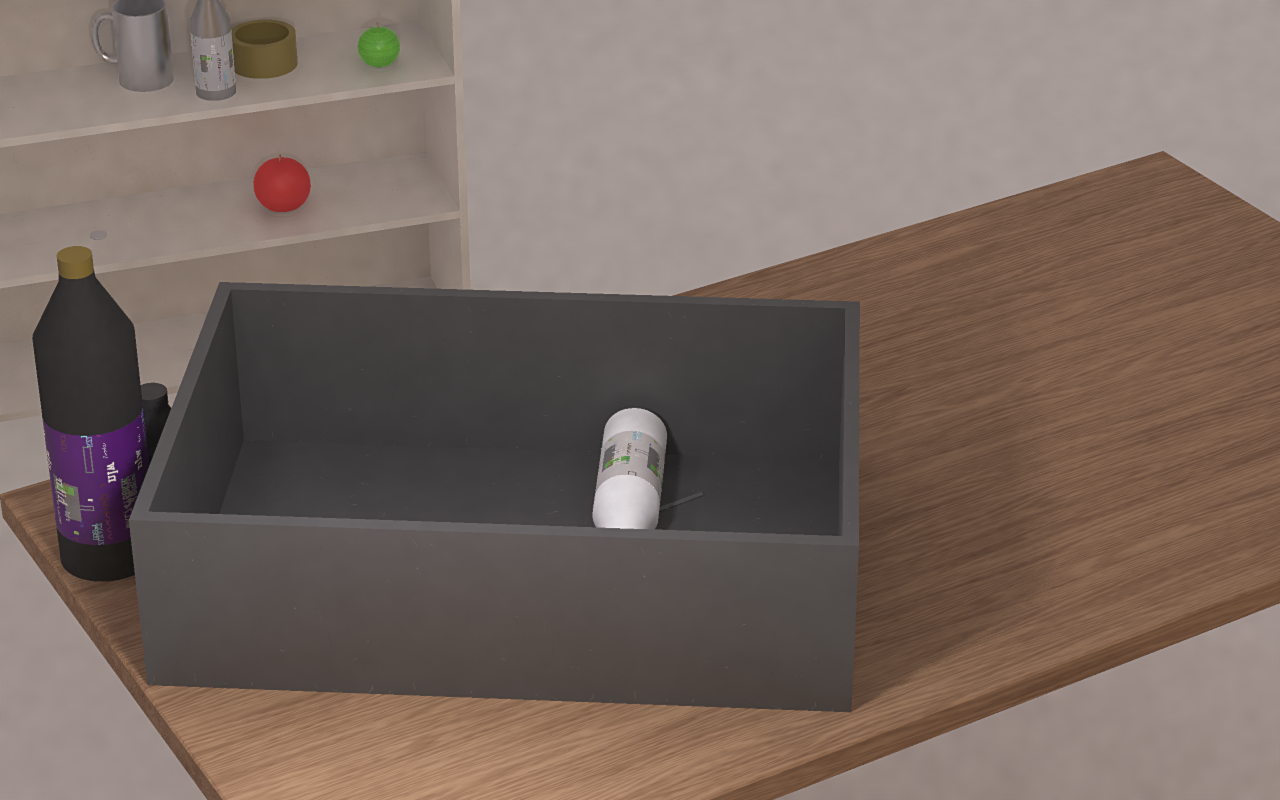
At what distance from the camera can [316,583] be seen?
8.017 feet

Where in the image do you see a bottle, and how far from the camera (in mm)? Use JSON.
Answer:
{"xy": [630, 471], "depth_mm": 2679}

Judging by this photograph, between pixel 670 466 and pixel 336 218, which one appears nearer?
pixel 670 466

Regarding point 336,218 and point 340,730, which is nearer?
point 340,730

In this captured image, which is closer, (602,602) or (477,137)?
(602,602)

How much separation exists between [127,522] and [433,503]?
0.957 ft

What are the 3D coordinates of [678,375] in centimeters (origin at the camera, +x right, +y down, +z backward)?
(3.6, -2.3, -276.7)

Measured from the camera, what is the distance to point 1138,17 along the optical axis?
537.4 centimetres

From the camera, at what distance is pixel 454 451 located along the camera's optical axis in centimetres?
281.9

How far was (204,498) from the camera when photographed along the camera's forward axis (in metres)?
2.660

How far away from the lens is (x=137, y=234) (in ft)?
13.776

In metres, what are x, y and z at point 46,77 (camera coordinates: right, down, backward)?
(-0.836, -0.454, -4.144)

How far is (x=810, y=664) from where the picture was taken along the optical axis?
8.052 ft

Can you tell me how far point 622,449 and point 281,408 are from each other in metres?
0.345

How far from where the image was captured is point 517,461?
280.4 cm

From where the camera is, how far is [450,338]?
2762 millimetres

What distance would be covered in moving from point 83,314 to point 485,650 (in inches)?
17.74

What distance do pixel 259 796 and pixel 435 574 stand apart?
0.755ft
